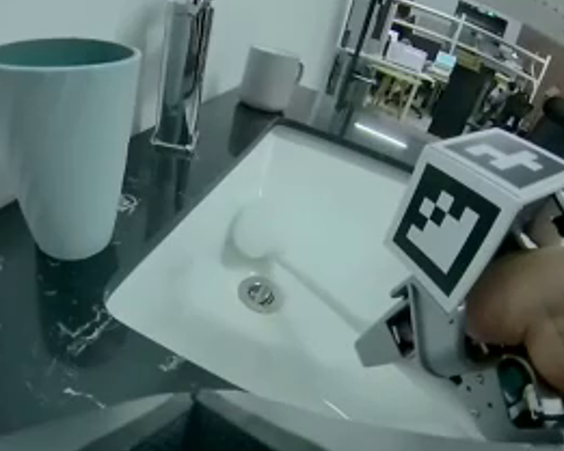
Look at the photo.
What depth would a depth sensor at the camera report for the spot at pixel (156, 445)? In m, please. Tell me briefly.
I'd estimate 0.076 metres.
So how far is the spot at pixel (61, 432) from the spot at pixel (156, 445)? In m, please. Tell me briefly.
roughly 0.027 metres
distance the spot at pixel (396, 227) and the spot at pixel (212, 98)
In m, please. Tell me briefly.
Roughly 0.479 metres in a straight line.
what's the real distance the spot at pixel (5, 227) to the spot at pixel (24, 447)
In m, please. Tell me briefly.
Around 0.233 metres.
